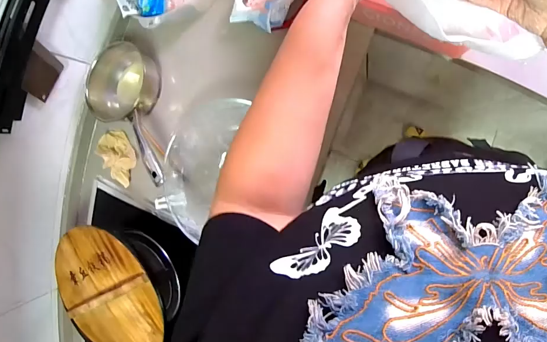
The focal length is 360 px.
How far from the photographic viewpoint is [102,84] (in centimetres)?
75.6

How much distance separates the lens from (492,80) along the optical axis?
4.114 ft

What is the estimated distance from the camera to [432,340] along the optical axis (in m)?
0.148

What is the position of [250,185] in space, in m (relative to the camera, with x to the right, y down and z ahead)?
(-0.021, 0.012, 0.325)

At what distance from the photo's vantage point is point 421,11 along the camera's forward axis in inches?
12.85

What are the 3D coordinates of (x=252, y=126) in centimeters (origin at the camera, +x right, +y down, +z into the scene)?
(-2.0, -4.0, 32.2)

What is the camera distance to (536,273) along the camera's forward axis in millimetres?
151

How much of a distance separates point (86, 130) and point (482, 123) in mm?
1375

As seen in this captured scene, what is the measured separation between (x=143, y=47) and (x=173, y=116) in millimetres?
204

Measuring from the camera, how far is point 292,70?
306 mm

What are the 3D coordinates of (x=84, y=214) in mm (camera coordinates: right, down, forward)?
(-514, 109, 862)

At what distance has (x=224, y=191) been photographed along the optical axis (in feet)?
1.093

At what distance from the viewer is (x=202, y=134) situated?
2.236 ft

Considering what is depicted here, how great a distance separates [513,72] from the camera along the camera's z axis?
1.885 feet

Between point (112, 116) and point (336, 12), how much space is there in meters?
0.567

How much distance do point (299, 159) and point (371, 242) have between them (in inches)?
5.57
